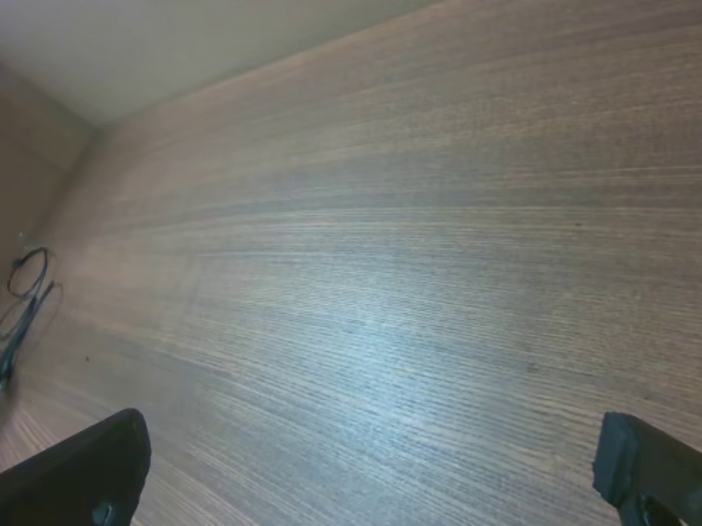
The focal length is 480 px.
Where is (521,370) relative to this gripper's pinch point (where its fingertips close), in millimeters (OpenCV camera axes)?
(84, 22, 149)

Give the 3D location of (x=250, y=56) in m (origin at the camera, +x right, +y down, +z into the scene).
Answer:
(-0.134, -0.279, 0.645)

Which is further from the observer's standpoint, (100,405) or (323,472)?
(100,405)

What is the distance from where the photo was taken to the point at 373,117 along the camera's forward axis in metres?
0.429

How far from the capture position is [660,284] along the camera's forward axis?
0.220 meters

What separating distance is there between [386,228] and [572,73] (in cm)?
16.6

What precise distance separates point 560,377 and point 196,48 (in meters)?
0.650

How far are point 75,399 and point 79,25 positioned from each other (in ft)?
1.769

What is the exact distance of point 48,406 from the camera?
0.560 metres

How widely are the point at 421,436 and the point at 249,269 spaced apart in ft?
0.782

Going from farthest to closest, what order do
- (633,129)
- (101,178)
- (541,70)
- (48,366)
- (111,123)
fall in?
(111,123), (101,178), (48,366), (541,70), (633,129)

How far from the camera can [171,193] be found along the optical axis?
0.625 metres

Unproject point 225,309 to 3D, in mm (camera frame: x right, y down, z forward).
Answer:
(-111, 41, 434)

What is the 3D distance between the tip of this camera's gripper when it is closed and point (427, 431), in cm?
18.0

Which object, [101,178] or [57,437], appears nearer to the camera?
[57,437]

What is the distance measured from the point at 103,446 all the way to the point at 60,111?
1.101m

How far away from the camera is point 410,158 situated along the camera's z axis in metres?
0.374

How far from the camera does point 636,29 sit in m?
0.295

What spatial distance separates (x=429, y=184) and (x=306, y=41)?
0.336 metres

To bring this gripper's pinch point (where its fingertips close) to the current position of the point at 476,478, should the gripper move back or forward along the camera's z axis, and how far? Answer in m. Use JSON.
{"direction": "forward", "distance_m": 0.139}

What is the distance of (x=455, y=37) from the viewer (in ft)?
1.345

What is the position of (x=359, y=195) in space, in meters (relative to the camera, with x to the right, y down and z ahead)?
(0.007, -0.056, 0.392)

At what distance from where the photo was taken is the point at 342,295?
13.80 inches

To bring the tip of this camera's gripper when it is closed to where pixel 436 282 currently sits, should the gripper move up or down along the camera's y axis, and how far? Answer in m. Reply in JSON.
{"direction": "up", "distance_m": 0.022}

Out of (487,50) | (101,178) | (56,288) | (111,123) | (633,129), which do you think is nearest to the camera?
(633,129)

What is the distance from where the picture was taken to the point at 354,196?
394mm
